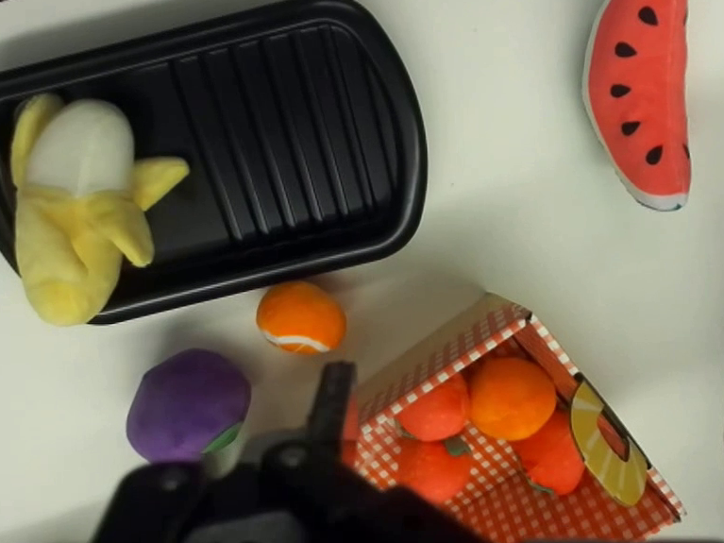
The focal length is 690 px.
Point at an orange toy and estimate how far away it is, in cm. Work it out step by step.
Location: (513, 398)
Edges: (512, 441), (515, 357)
Size in the image = √((515 - 512)² + (441 - 357)²) = 84 px
True size ≈ 5.5 cm
Depth = focal length · true size / size in the image = 690 · 5.5 / 84 = 45.2 cm
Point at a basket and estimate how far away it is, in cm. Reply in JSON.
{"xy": [451, 361], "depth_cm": 38.5}
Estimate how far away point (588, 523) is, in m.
0.46
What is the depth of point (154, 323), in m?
0.46
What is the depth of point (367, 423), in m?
0.39
